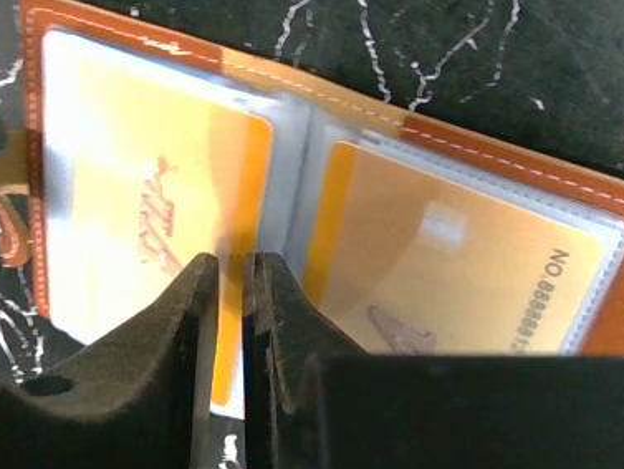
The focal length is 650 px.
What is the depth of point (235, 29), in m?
0.142
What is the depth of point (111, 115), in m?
0.155
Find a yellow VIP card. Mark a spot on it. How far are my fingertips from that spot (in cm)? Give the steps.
Where the fingertips would meet: pixel (230, 263), depth ≈ 14.9 cm
Yellow VIP card: pixel (427, 262), depth ≈ 13.2 cm
Forward = object depth − fingertip depth = 13.2 − 14.9 = -1.7 cm
Right of the fingertips ≈ 4.1 cm
Down from the fingertips ≈ -0.2 cm
Straight-line distance = √(forward² + right² + down²) = √((-1.7)² + 4.1² + (-0.2)²) = 4.4 cm
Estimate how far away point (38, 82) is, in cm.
16.8
